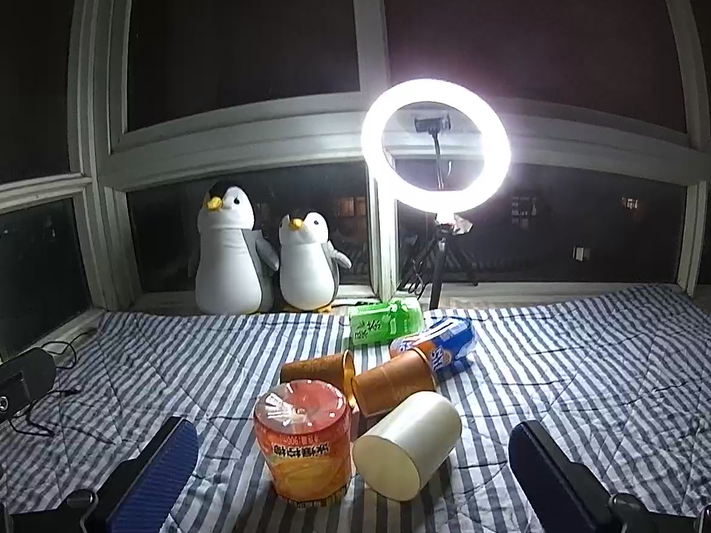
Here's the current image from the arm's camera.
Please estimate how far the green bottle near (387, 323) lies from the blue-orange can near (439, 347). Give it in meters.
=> 0.135 m.
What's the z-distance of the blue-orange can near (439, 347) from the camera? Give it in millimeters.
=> 513 mm.
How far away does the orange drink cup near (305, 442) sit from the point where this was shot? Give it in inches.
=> 11.6 in.
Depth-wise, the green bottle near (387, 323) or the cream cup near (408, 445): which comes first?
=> The cream cup.
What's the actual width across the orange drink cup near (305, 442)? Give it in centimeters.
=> 8.4 cm.
